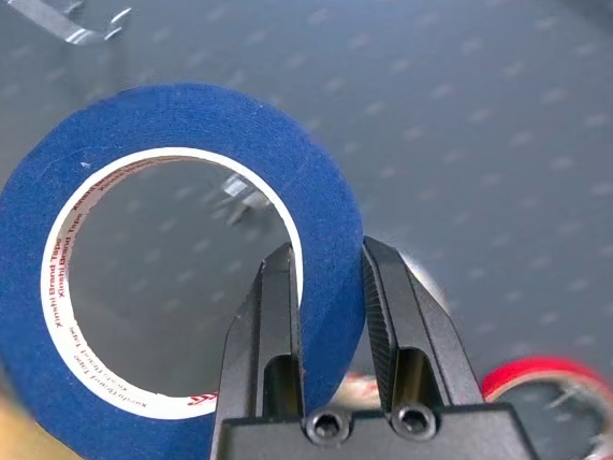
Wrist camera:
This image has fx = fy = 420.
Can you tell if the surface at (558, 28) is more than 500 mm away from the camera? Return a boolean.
false
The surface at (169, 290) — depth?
306 mm.
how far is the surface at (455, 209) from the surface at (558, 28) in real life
115 mm
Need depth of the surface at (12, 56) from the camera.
Estimated at 263 mm.
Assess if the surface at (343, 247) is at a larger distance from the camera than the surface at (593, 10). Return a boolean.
false
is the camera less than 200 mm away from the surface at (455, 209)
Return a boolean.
false
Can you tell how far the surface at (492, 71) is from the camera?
It's 242 mm away.
